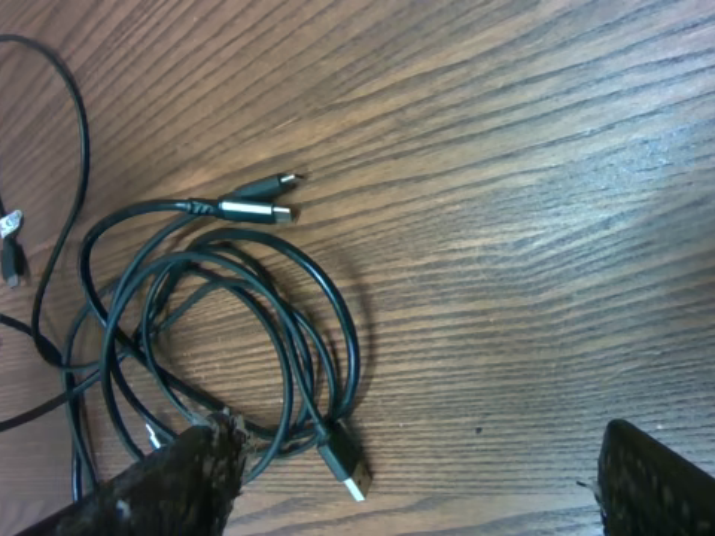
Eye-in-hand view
Right now, the plug at (340, 451) is 11.8 cm from the gripper tips.
